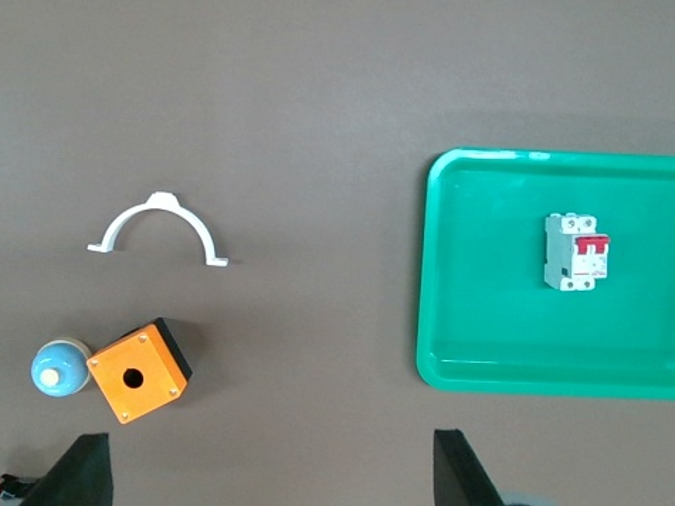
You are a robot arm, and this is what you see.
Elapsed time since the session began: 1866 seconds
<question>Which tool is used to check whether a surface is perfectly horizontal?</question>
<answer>A spirit level</answer>
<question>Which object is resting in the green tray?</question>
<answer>A white-grey circuit breaker with a red lever is in the green tray.</answer>
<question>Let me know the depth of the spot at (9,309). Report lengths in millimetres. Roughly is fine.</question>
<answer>606 millimetres</answer>
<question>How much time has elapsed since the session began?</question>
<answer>1866 seconds have elapsed since the session began.</answer>
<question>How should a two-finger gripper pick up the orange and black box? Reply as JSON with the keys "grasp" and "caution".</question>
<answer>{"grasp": "close the fingers on two opposite sides of the box", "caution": "avoid knocking the blue rounded object beside it"}</answer>
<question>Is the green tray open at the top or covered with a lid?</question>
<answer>The green tray is open at the top.</answer>
